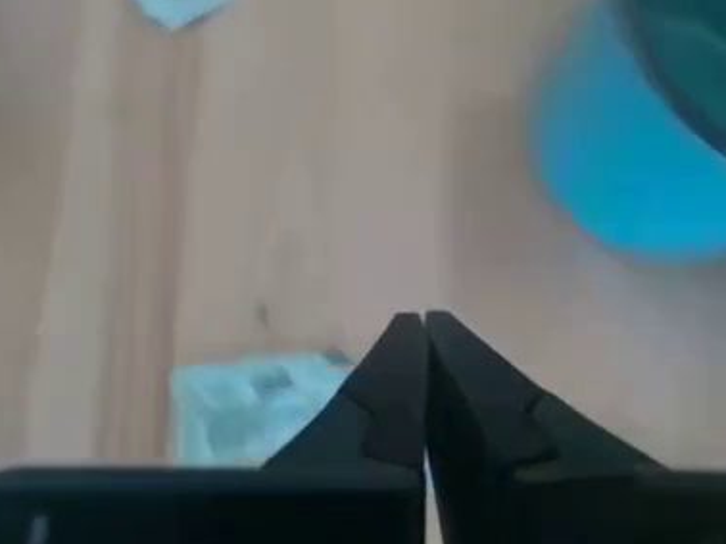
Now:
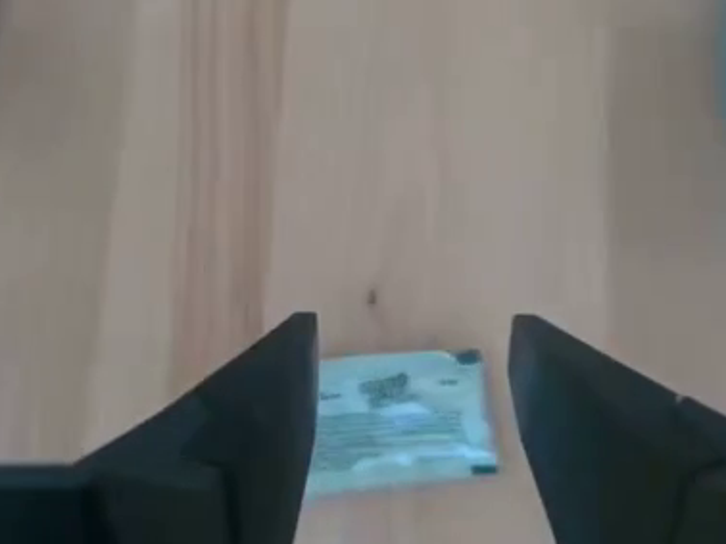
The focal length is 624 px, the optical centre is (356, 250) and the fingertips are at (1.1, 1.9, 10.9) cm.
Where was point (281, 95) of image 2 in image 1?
[193, 152]
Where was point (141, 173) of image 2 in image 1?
[79, 215]
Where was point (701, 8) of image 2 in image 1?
[515, 90]
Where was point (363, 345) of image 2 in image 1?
[255, 347]
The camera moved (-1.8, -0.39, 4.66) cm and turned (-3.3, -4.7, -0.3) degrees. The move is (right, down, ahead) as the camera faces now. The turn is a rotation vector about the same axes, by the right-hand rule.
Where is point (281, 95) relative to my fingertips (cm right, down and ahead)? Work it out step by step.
Same point in image 1: (193, 152)
Lens distortion: small
Without the rotation = (193, 152) rotated by (3.3, 4.7, 0.3) degrees = (246, 116)
Disparity in x = 246 − 281 = -35 px
Pixels from centre = 246 − 356 = -110 px
Depth = (focal length × move right − pixels from centre × move ahead) / disparity = (624 × (-1.8) − (-110) × 4.66) / (-35) = (-1123.2 − (-512.6)) / (-35) = -610.6 / (-35) = 17.4 cm
Right of the camera = (x − centre x) × depth / focal length = (281 − 356) × 17.4 / 624 = -2.1 cm
Down from the camera = (y − centre y) × depth / focal length = (95 − 250) × 17.4 / 624 = -4.3 cm
From the fingertips = (right, down, depth) − fingertips = (-2.1, -4.3, 17.4) − (1.1, 1.9, 10.9) = (-3.2, -6.2, 6.5) cm
Between the fingers? no
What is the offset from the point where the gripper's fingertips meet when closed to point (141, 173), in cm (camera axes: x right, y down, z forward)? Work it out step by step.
Same point in image 1: (79, 215)
Lens distortion: small
Without the rotation = (79, 215) rotated by (3.3, 4.7, 0.3) degrees = (137, 179)
Disparity in y = 179 − 173 = 6 px, too small to triangulate
Depth by eye ≈ 16.6 cm
Right of the camera = (x − centre x) × depth / focal length = (141 − 356) × 16.6 / 624 = -5.7 cm
Down from the camera = (y − centre y) × depth / focal length = (173 − 250) × 16.6 / 624 = -2.0 cm
From the fingertips = (right, down, depth) − fingertips = (-5.7, -2.0, 16.6) − (1.1, 1.9, 10.9) = (-6.8, -3.9, 5.7) cm
Between the fingers? no
